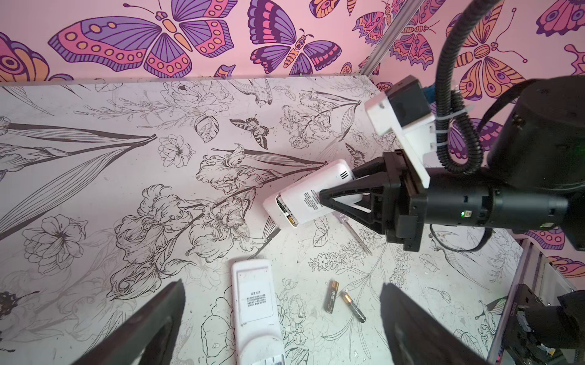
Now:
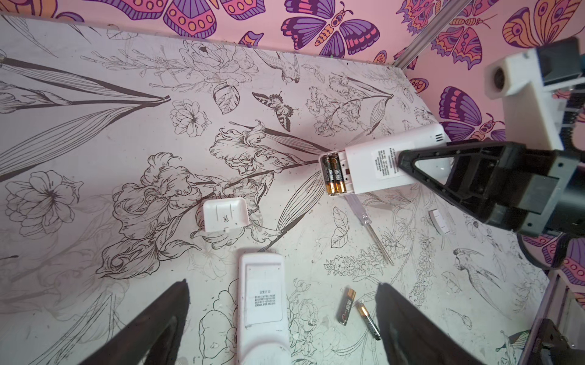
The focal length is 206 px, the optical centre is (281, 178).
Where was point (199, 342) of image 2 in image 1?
[202, 344]
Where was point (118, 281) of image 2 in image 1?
[127, 301]
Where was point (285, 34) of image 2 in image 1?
[255, 62]
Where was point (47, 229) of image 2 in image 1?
[61, 265]
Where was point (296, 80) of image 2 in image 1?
[269, 102]
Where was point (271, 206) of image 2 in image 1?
[256, 218]
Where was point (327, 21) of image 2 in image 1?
[291, 46]
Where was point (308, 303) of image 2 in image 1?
[297, 298]
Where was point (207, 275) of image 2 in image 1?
[204, 286]
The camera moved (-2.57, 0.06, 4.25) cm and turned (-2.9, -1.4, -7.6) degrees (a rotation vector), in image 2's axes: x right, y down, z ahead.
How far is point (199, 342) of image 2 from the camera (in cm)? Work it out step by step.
In image 1: (202, 344)
Lens distortion: small, but non-square pixels can throw off triangulation
Estimated depth ≈ 20.5 cm
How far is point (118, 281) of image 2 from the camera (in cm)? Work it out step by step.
In image 1: (127, 301)
Lens distortion: small, but non-square pixels can throw off triangulation
Estimated depth ≈ 20.0 cm
